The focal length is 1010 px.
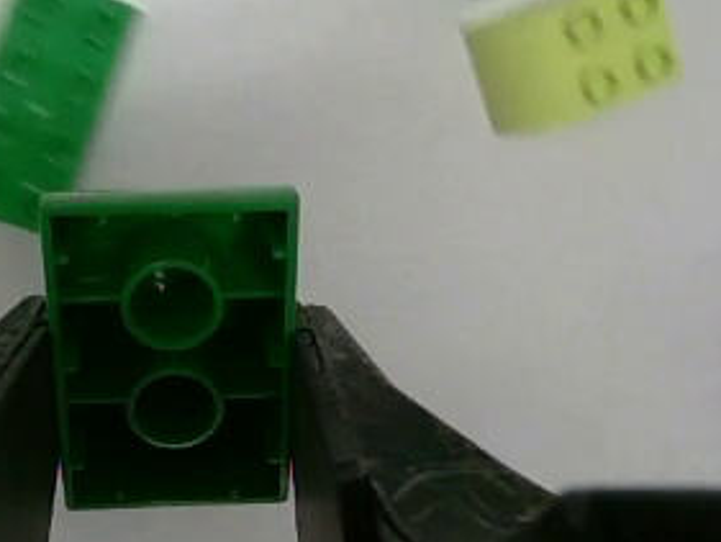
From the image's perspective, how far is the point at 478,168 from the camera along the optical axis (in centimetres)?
29.2

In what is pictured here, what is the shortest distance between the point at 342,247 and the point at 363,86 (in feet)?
0.15

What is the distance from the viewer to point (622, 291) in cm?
31.6

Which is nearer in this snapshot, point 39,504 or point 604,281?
point 39,504

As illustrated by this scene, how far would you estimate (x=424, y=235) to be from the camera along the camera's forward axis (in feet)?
0.96

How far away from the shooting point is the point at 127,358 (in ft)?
0.43

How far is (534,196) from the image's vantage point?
29.9 centimetres

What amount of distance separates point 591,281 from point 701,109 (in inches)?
2.32

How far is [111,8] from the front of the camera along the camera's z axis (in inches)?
9.48

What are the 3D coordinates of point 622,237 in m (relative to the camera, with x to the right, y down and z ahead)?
(0.076, -0.010, 0.311)

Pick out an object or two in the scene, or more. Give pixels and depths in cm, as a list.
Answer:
- dark green brick [170, 348]: 12.6 cm

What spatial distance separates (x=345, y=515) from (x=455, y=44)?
0.712 feet

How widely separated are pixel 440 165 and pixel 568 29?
0.165 ft

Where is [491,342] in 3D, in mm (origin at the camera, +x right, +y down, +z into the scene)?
(38, 21, 308)

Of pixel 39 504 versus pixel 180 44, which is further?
pixel 180 44

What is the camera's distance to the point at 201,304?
5.11 inches

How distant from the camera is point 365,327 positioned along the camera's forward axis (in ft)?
0.97

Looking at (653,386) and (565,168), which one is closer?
(565,168)
